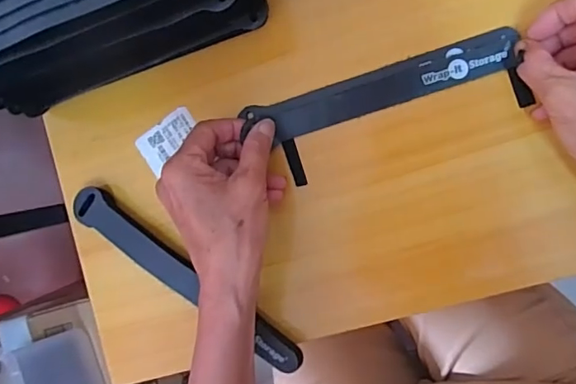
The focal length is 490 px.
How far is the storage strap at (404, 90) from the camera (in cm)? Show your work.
Edge pixels: (242, 138), (518, 53)
True span ≈ 19.9 cm
Span in pixels = sqrt((518 - 242)^2 + (138 - 53)^2) = 289 px
Depth = focal length * true span / span in pixels = 490 * 19.9 / 289 = 33.7 cm
